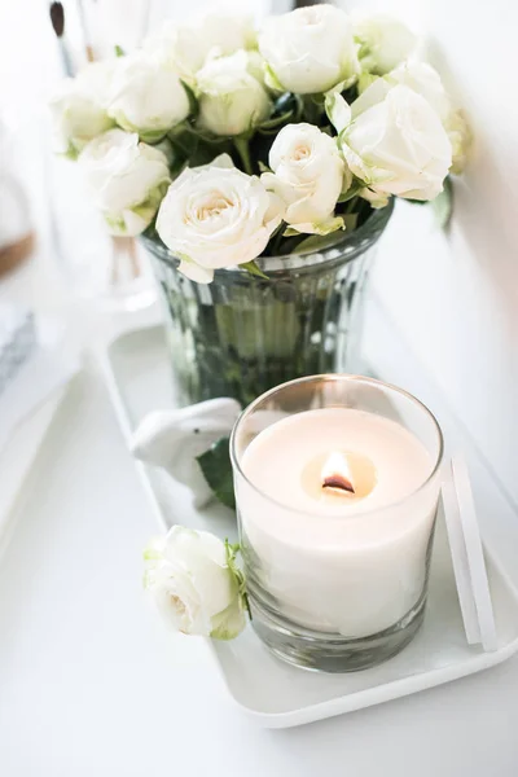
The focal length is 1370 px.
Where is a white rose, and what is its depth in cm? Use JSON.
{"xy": [216, 218], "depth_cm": 56.1}
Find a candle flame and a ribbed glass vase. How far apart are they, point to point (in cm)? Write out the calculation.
Candle flame: at (337, 474), depth ≈ 56.1 cm
Ribbed glass vase: at (264, 316), depth ≈ 64.3 cm
Offset across the image ≈ 7.5 cm
Depth offset = 64.3 − 56.1 = 8.2 cm
Total distance = √(offset across the image² + depth offset²) = √(7.5² + 8.2²) = 11.1 cm
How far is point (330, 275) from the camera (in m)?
0.64
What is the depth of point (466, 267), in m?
0.66
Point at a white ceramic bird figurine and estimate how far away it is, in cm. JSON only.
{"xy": [185, 440], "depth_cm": 63.7}
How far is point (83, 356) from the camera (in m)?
0.77
